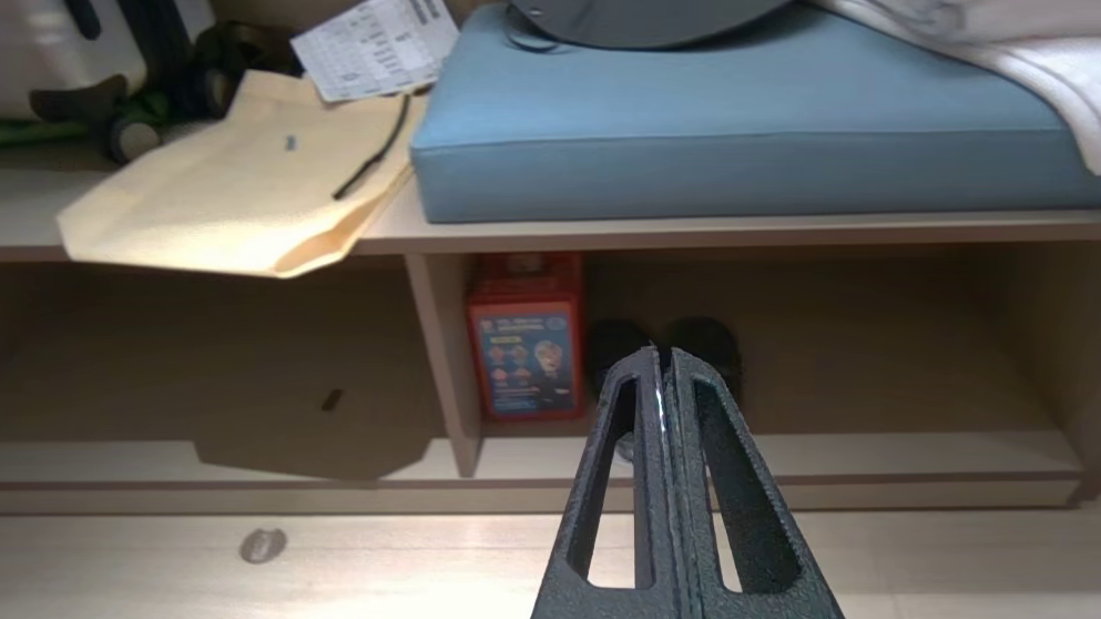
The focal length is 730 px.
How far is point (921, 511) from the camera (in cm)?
96.3
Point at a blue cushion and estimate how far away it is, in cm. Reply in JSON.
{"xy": [805, 118], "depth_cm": 66.2}
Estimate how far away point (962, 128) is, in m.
0.655
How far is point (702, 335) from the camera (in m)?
1.083
